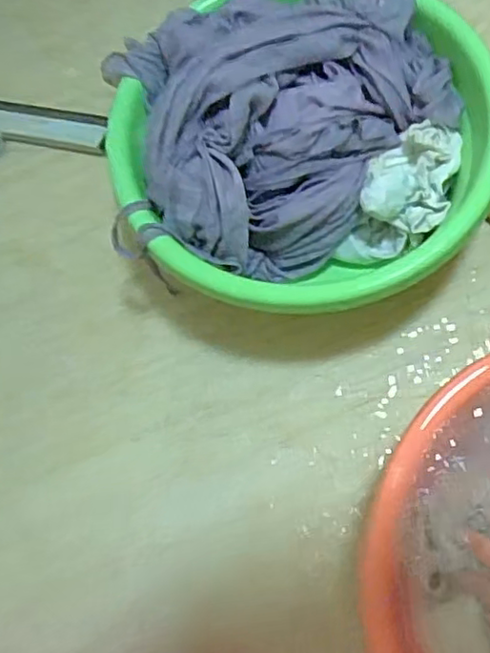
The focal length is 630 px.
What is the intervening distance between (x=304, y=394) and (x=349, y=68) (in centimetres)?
31.7

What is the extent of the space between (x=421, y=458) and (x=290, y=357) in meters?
0.200

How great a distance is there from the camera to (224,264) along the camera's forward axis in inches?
22.86

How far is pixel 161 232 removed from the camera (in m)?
0.556

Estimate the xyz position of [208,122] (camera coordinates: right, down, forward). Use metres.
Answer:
(-0.032, -0.184, 0.560)

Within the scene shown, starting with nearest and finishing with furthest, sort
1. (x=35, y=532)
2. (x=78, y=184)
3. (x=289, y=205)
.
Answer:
(x=289, y=205) → (x=35, y=532) → (x=78, y=184)

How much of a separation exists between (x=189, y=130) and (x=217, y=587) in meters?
0.405

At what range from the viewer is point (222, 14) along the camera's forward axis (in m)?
0.598

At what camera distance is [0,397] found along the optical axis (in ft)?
2.336

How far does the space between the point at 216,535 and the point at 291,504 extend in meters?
0.071

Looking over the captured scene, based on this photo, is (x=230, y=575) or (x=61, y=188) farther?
(x=61, y=188)

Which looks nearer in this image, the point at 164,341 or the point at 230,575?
the point at 230,575

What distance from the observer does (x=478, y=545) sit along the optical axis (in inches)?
18.30

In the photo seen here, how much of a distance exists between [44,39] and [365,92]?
458 millimetres

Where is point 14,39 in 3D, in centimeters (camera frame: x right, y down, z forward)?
(-28.9, -36.9, 82.5)

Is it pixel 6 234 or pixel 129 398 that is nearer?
pixel 129 398

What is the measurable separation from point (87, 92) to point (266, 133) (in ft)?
1.052

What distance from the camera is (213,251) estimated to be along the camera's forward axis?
58.1cm

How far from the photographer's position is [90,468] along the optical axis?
2.176 feet

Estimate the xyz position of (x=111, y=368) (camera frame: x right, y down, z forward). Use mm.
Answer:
(-134, 39, 702)

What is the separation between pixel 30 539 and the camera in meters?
0.656

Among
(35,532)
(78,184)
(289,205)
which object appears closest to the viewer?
(289,205)

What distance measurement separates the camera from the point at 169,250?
0.550 meters
